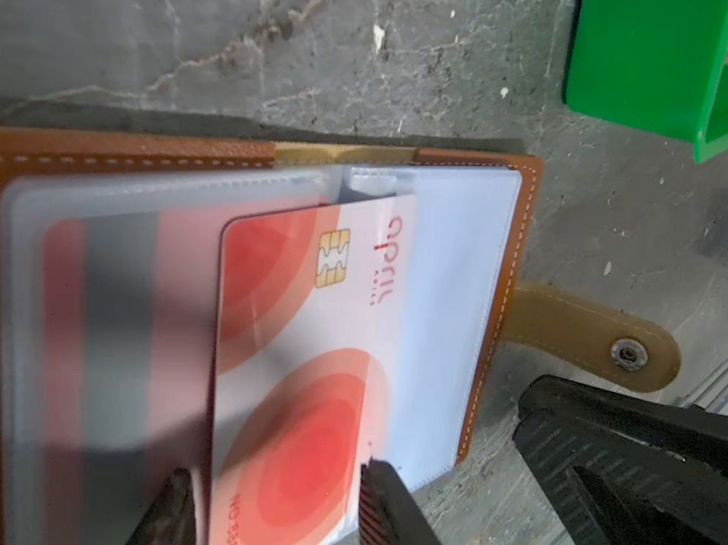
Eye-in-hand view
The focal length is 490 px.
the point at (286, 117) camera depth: 9.5 centimetres
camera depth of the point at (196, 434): 9.2 centimetres
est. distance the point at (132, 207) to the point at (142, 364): 2.6 centimetres
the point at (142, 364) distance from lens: 7.8 centimetres
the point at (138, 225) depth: 7.0 centimetres
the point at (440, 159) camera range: 13.2 centimetres
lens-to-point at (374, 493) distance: 9.2 centimetres
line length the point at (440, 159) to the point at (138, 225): 8.5 centimetres
